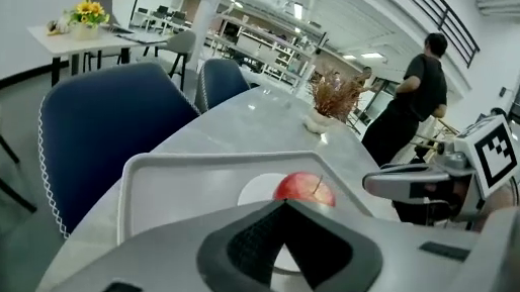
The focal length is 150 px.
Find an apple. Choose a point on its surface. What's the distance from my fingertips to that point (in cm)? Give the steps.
Where the fingertips would meet: at (294, 197), depth ~ 11.0 cm
Apple: at (305, 188), depth ~ 17.2 cm
Ahead = object depth - fingertip depth = 17.2 - 11.0 = 6.2 cm
Right of the fingertips ~ 1.7 cm
Down from the fingertips ~ 2.0 cm
Straight-line distance = sqrt(ahead**2 + right**2 + down**2) = sqrt(6.2**2 + 1.7**2 + 2.0**2) = 6.7 cm
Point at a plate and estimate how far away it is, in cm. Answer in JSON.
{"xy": [252, 192], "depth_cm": 22.5}
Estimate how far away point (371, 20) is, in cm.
255.2
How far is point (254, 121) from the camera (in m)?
0.453
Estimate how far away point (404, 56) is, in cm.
300.2
